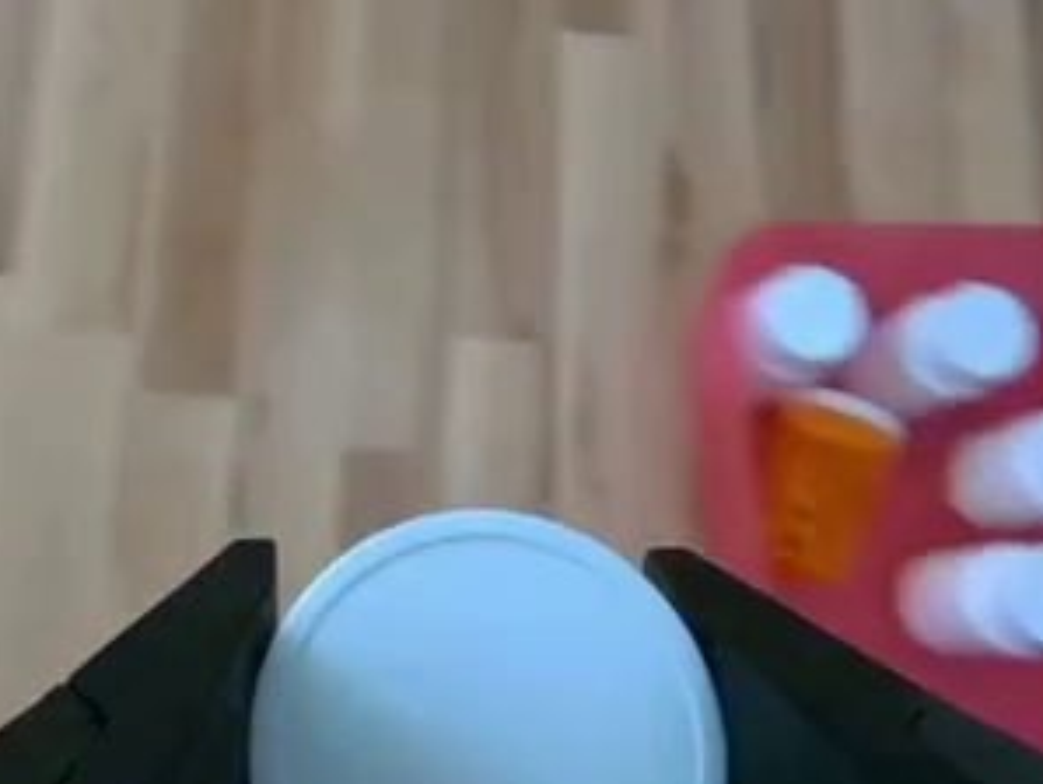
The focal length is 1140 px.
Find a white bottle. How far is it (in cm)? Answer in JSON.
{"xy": [953, 344], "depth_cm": 41.0}
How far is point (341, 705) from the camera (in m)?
0.082
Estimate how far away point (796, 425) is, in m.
0.437
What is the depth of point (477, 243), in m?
0.478
